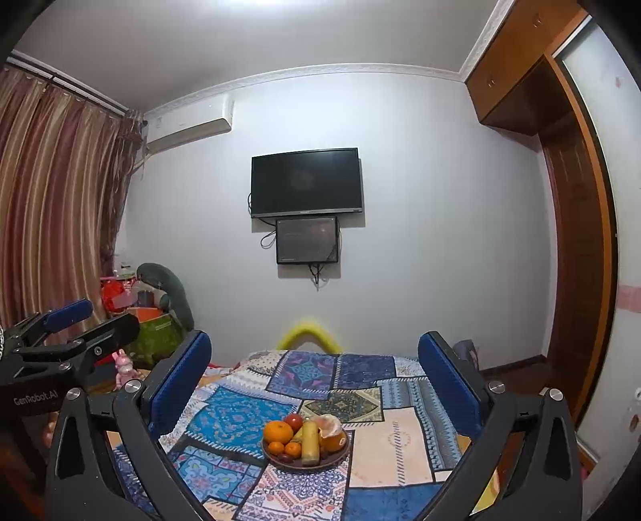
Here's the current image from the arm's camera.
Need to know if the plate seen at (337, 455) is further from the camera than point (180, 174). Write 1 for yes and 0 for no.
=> 0
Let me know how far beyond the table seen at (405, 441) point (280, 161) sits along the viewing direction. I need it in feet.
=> 3.7 feet
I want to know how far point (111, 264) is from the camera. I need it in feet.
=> 5.4 feet
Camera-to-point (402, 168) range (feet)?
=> 5.0 feet
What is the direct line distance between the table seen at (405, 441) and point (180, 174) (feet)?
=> 7.1 feet
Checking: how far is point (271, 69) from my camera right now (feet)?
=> 5.1 feet
